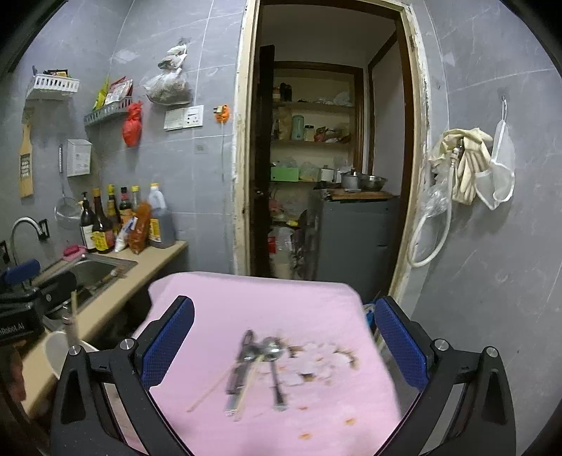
Input: The point at (290, 85) further away than the point at (385, 81)?
Output: yes
Input: what is distance between the point at (298, 116) and the point at (290, 85)
Reply in plain English.
Output: It's about 36.2 cm.
Input: Which one is deeper in the image, the point at (207, 262) or the point at (303, 370)? Reply in plain English.
Output: That's the point at (207, 262).
